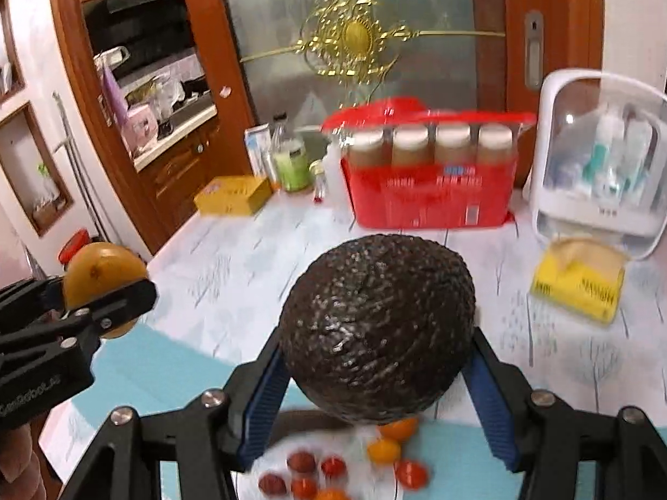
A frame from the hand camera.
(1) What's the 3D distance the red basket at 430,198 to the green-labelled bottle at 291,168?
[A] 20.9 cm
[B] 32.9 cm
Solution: B
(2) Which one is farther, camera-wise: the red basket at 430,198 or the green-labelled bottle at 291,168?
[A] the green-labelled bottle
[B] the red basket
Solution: A
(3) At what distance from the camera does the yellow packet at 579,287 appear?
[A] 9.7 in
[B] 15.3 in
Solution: B
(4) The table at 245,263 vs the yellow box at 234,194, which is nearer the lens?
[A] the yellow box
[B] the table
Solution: B
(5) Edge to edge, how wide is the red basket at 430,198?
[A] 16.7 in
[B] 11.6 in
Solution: B
